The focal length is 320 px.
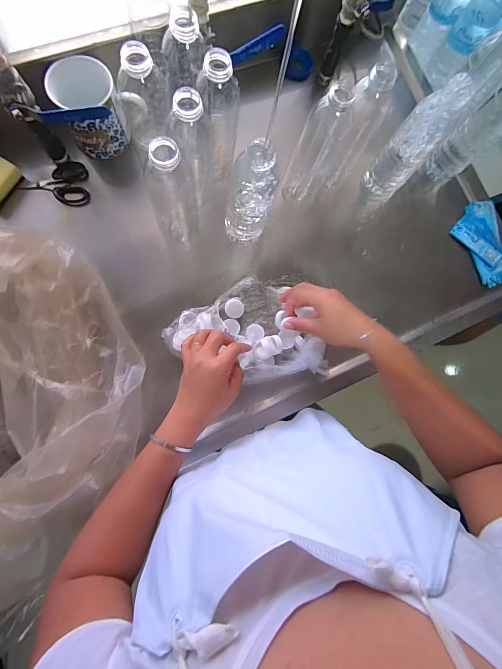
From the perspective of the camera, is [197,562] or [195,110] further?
[195,110]

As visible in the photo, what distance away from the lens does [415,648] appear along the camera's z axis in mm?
174

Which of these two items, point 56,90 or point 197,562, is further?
point 56,90

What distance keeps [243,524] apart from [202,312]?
0.34 meters

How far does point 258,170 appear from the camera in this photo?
365 mm

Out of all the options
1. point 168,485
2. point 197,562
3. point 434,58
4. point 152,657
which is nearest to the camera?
point 152,657

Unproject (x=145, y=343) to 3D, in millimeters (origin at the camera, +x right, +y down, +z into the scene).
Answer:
(-181, 15, 559)

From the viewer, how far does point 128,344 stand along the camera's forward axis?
1.612ft

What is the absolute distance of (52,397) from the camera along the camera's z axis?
471 mm

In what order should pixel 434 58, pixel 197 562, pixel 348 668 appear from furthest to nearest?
1. pixel 434 58
2. pixel 197 562
3. pixel 348 668

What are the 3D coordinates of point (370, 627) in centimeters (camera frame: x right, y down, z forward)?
(6.8, 16.7, 18.4)

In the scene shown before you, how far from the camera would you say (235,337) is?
1.696ft

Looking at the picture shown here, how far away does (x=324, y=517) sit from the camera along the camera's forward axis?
253 mm

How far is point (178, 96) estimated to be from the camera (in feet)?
1.16

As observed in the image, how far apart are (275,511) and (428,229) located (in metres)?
0.57

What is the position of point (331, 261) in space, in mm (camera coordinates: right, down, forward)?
(144, -131, 580)

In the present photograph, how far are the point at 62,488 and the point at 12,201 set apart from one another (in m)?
0.46

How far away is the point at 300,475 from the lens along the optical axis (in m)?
0.30

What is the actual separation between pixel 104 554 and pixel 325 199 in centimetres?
63.2

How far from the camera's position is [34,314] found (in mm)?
473

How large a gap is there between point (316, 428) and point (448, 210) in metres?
0.50

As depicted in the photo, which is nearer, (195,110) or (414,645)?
(414,645)

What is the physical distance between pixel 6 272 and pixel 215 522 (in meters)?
0.42
